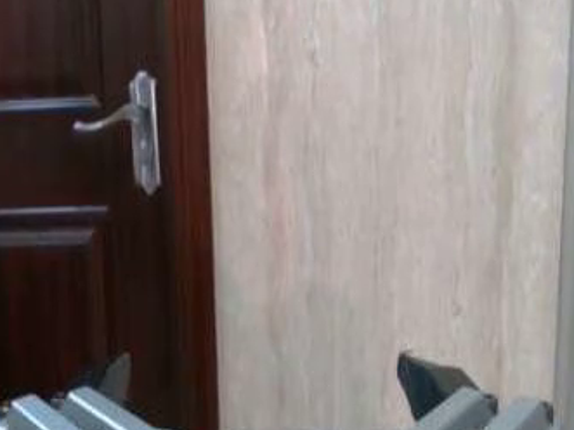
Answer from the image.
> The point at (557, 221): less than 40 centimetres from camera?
Nope.
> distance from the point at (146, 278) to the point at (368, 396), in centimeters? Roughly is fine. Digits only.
39
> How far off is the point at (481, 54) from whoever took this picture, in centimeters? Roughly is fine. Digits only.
81
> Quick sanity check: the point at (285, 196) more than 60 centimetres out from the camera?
Yep.
